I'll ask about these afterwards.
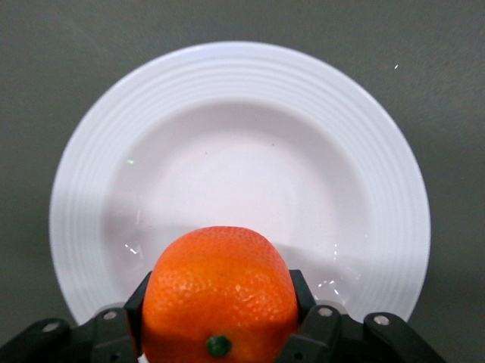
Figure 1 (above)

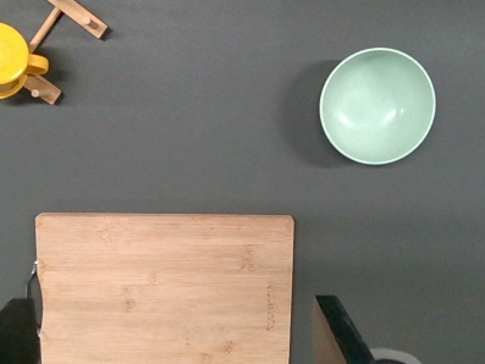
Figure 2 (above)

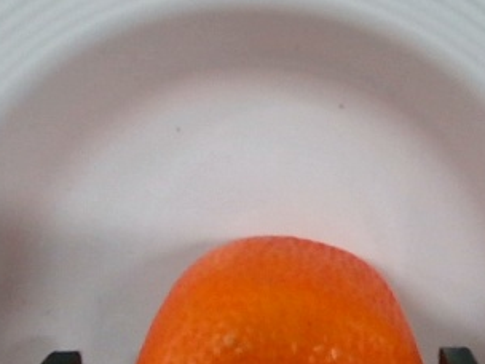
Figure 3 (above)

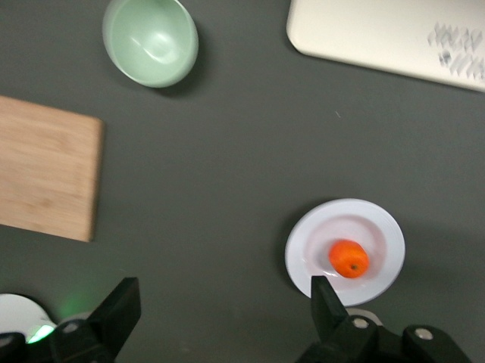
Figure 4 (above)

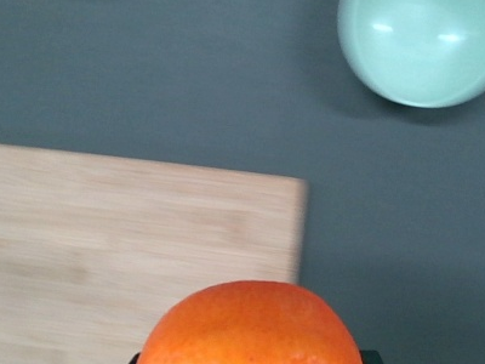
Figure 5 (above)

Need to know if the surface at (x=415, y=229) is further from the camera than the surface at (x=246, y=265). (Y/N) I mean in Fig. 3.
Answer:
Y
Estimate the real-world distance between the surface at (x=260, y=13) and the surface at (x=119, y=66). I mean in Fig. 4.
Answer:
0.240 m
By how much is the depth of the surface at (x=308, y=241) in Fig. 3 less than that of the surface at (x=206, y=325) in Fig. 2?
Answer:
0.475 m
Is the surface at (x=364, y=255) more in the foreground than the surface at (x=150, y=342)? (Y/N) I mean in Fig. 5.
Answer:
N
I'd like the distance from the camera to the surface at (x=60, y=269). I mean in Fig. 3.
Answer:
0.172 m
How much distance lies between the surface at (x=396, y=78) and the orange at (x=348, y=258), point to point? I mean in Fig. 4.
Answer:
0.325 m
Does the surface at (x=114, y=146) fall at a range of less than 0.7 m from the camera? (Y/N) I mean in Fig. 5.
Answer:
Y
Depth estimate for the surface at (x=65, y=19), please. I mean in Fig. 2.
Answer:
0.559 m
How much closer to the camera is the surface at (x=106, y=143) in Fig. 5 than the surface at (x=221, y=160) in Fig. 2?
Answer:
0.136 m
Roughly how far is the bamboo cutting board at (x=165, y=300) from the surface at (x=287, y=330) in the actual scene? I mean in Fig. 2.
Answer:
0.166 m
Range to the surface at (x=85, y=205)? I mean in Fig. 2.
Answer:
0.607 m
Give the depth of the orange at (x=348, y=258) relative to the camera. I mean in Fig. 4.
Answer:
0.525 m
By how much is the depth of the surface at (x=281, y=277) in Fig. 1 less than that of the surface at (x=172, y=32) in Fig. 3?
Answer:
0.034 m
